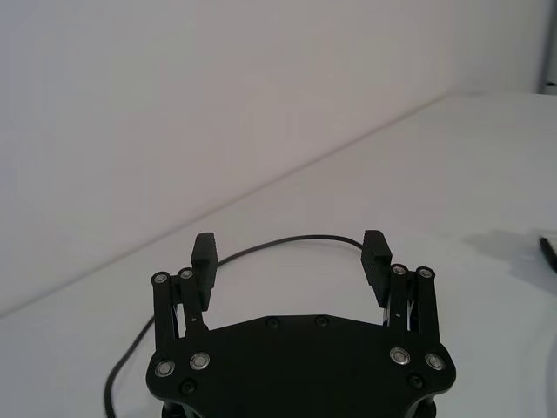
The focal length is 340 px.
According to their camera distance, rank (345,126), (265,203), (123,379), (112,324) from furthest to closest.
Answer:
(345,126) > (265,203) > (112,324) > (123,379)

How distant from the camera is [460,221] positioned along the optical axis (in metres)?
0.37

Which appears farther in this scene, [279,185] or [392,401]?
[279,185]

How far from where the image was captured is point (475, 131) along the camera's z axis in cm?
57.0

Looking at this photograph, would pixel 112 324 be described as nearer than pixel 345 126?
Yes

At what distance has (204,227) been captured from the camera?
0.48 m

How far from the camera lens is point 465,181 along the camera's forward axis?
1.449 feet

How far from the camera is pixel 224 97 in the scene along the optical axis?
1.518 ft

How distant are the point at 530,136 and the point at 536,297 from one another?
35.4 centimetres

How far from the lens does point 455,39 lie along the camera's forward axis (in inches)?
28.00

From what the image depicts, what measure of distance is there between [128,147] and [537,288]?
439 millimetres

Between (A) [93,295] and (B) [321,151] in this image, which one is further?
(B) [321,151]

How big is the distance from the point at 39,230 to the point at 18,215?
0.087 ft

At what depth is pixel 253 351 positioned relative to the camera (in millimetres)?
105

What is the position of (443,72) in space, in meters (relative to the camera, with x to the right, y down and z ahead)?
(0.352, -0.293, 0.722)

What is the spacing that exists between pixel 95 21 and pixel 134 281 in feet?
0.99

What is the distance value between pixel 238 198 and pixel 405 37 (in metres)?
0.43

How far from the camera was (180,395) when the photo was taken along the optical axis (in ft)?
0.31

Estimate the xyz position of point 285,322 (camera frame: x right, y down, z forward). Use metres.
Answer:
(0.003, 0.037, 0.114)

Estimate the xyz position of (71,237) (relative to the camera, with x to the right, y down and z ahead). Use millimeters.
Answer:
(-248, 32, 409)

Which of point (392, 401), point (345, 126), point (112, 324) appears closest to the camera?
point (392, 401)

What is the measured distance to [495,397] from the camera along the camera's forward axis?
21.6cm

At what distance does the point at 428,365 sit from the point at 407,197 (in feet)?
1.21
